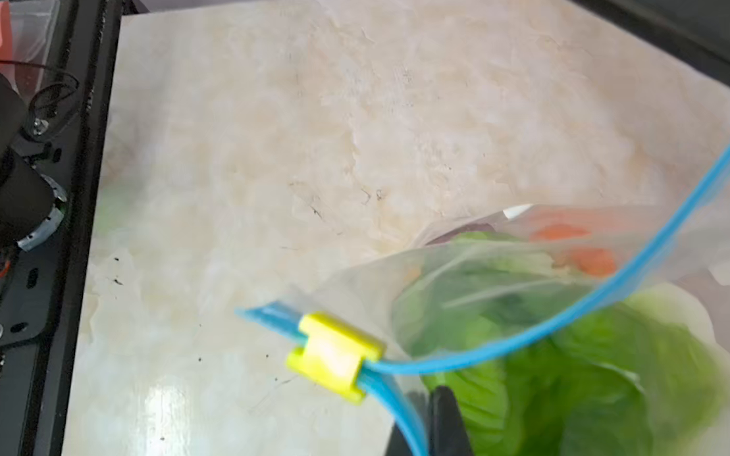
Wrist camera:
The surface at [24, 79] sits 47.6 centimeters from the camera.
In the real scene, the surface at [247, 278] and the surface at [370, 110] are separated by 19.5 centimeters, point to point.
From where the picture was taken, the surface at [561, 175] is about 41.7 centimeters away.
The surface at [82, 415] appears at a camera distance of 35.1 centimeters.
